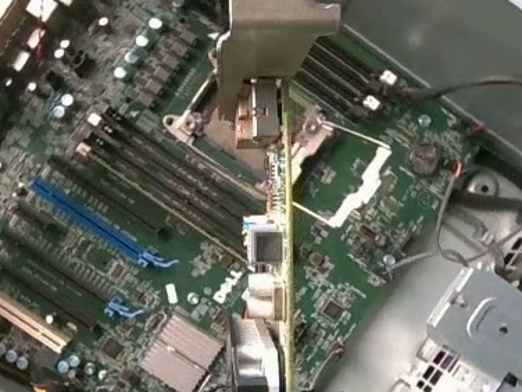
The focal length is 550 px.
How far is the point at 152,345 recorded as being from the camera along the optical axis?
36.9 cm

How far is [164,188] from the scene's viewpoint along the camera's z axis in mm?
374

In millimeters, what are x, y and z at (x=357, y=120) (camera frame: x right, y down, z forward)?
(67, -52, 392)

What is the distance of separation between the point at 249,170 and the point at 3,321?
20.1cm

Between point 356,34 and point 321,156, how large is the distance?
0.284 feet

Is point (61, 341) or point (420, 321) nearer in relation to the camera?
point (61, 341)

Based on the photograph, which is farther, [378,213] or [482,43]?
[378,213]

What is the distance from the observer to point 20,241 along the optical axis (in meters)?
0.37

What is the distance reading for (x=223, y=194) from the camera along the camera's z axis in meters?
0.38

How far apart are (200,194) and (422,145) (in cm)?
15.9

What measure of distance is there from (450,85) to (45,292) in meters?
0.29

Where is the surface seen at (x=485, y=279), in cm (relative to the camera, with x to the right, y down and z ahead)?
(12.7, 4.7, 31.5)

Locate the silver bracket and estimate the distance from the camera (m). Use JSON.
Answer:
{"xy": [274, 20], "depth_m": 0.119}

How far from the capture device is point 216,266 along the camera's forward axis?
14.99 inches

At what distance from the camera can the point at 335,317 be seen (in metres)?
0.39

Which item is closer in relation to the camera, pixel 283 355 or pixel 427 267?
pixel 283 355

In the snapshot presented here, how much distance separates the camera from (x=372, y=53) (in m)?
0.40

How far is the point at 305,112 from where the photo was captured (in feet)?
1.28
